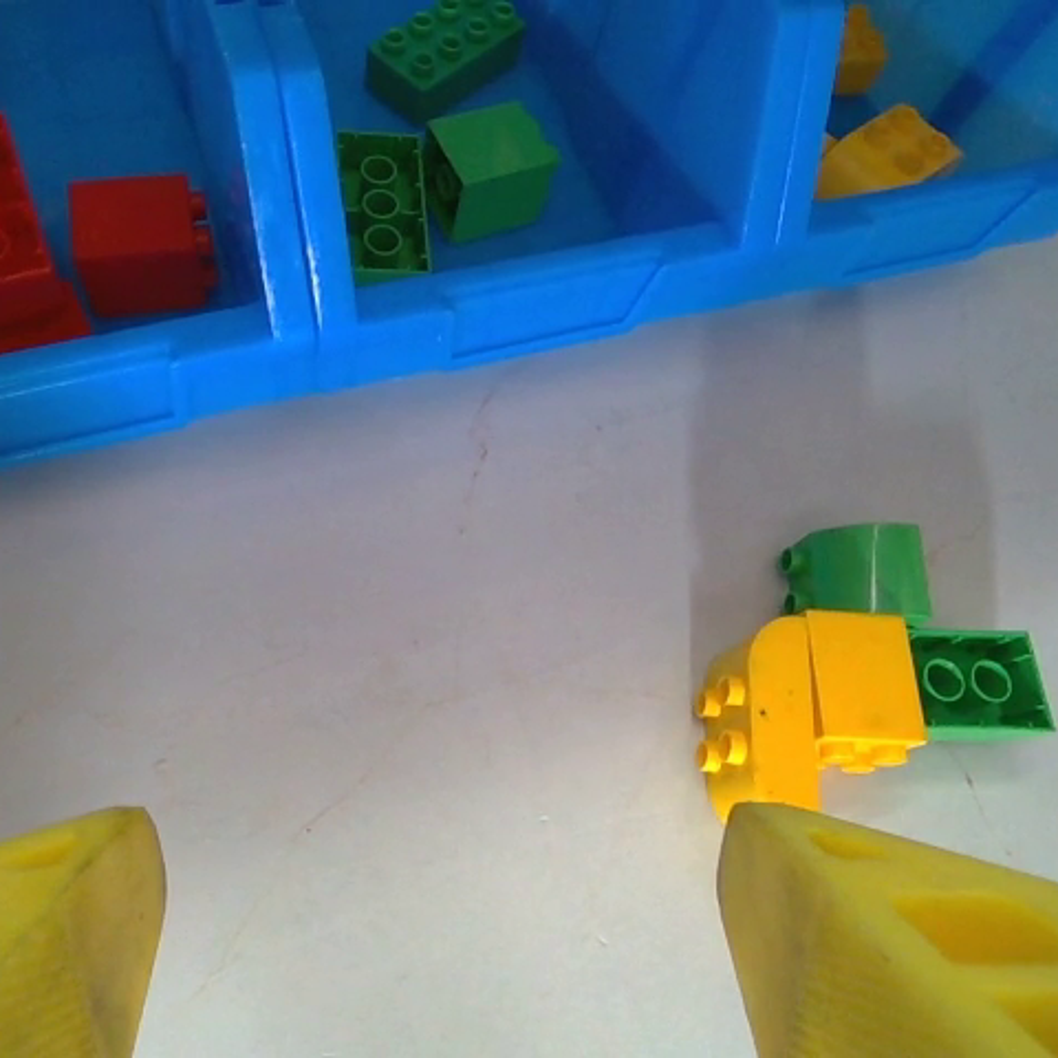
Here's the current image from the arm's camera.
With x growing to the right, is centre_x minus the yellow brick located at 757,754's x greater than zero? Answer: no
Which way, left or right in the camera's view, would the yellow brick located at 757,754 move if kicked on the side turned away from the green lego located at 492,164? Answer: left
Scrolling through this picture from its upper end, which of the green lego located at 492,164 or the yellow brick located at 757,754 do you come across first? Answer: the green lego
